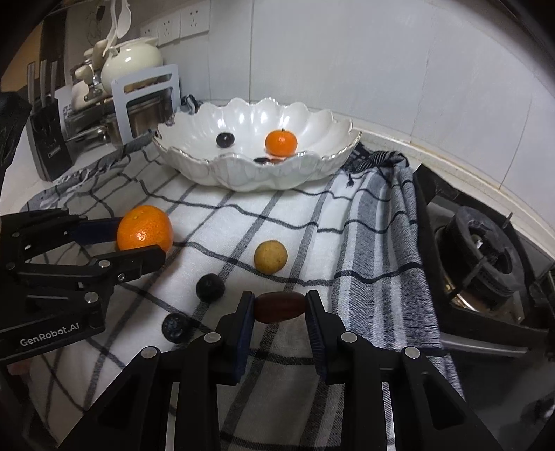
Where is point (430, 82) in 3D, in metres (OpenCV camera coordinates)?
(0.269, -0.261, 0.247)

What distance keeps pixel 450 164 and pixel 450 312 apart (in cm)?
36.6

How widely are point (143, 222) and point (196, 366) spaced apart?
0.354 ft

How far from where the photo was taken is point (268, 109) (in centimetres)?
37.3

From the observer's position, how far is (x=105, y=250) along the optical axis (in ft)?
0.560

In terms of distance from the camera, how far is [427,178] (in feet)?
0.691

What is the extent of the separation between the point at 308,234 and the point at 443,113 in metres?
0.362

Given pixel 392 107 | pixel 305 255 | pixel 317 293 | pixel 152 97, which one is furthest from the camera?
pixel 152 97

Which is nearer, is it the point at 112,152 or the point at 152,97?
the point at 112,152

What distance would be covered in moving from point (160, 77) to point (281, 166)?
42.7 centimetres

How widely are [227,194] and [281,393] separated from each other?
212 mm

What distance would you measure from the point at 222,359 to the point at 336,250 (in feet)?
0.488

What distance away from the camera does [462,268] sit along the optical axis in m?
0.138

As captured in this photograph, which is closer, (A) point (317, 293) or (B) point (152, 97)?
(A) point (317, 293)

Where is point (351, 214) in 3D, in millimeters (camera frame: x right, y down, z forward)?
(74, -11, 209)

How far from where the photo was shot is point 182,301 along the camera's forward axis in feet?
0.484

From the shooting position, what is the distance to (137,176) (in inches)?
11.17

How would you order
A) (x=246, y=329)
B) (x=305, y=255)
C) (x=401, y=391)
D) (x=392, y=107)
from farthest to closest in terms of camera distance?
(x=392, y=107)
(x=305, y=255)
(x=246, y=329)
(x=401, y=391)

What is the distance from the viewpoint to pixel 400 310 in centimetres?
12.1

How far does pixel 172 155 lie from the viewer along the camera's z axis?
192 mm

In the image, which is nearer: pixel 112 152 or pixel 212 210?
pixel 212 210

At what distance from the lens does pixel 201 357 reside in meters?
0.059

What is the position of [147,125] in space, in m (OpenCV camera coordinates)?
(-0.297, -0.233, 0.392)
